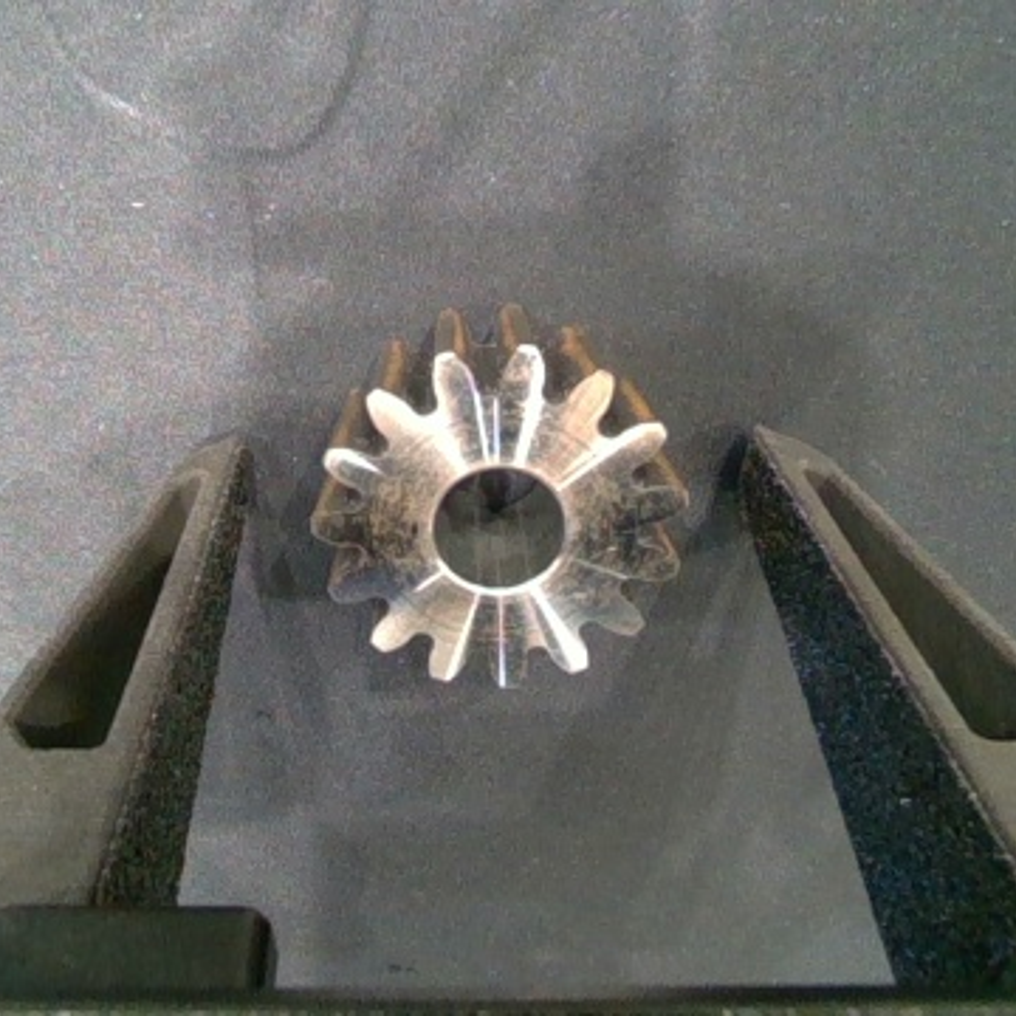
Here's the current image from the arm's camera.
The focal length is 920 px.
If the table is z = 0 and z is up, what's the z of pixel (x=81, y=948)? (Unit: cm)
7.6cm.
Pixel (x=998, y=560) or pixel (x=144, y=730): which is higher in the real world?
Pixel (x=144, y=730).
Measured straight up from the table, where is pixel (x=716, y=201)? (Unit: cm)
0.0cm.
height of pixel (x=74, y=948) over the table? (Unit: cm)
7.6cm.
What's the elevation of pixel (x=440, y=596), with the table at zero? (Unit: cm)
2.3cm.
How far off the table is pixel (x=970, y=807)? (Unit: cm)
6.0cm.
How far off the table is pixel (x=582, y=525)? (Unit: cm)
2.3cm.
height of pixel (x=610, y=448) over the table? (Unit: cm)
2.2cm.
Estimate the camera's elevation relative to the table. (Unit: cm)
11.9cm.
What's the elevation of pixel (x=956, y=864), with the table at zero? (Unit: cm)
6.0cm.
